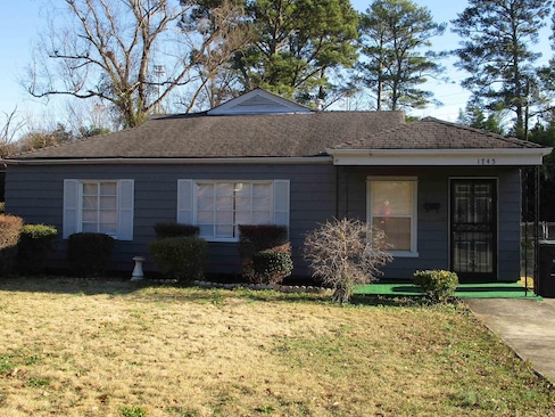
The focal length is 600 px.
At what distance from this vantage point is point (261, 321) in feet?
27.8

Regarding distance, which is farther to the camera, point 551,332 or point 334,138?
point 334,138

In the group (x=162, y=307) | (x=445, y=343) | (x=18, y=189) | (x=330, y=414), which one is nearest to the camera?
(x=330, y=414)

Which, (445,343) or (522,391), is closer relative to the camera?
(522,391)

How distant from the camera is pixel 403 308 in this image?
9.64 m

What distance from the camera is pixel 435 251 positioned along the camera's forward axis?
1210 cm

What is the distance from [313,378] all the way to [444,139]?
6.87m

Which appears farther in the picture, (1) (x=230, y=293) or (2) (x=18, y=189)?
(2) (x=18, y=189)

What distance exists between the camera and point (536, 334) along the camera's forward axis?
7.88 m

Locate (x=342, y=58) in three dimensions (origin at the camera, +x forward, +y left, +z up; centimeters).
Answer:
(3098, -343, 784)

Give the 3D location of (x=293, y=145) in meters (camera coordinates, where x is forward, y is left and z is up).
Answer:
(13.24, -0.37, 1.41)

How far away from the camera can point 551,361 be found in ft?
21.4

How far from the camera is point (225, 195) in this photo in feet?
42.9

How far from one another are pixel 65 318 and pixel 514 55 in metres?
28.2

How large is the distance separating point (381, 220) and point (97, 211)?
6.41 metres

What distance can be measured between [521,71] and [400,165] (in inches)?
884

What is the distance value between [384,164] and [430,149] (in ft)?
2.89

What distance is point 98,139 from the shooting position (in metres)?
15.0

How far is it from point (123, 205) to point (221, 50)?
17.7m

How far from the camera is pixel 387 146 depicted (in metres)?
11.2

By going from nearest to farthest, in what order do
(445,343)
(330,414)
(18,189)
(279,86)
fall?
1. (330,414)
2. (445,343)
3. (18,189)
4. (279,86)

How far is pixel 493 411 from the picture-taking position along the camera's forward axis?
493cm

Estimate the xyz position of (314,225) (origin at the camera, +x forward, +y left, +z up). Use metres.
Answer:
(12.48, -0.77, -0.34)
